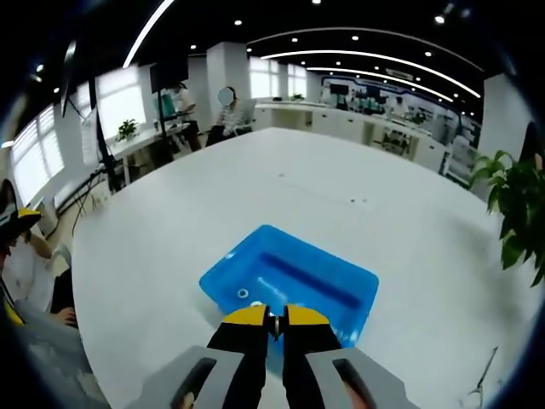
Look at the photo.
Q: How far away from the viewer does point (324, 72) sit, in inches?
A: 187.0 in
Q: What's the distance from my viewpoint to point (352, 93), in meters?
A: 4.120 m
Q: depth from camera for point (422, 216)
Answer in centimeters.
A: 33.3 cm
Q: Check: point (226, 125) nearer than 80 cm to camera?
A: No
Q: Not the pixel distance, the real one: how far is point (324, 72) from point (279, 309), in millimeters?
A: 7320 mm
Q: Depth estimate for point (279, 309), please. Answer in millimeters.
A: 201 mm
